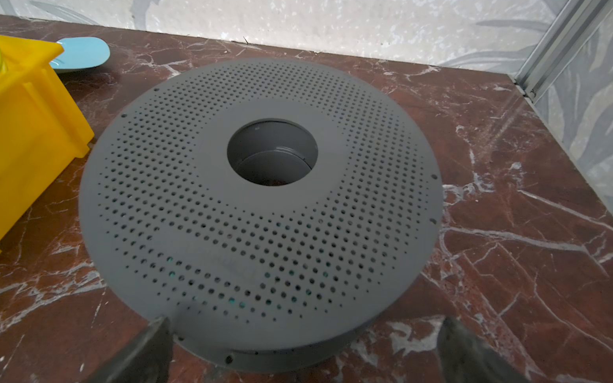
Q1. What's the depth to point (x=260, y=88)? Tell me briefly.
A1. The photo places point (x=260, y=88) at a depth of 192 mm.

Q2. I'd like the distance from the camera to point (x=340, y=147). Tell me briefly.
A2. Along the camera's viewing axis, point (x=340, y=147) is 166 mm out.

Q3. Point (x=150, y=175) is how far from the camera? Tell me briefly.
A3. Point (x=150, y=175) has a depth from the camera of 140 mm.

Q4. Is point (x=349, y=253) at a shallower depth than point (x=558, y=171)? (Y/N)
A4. Y

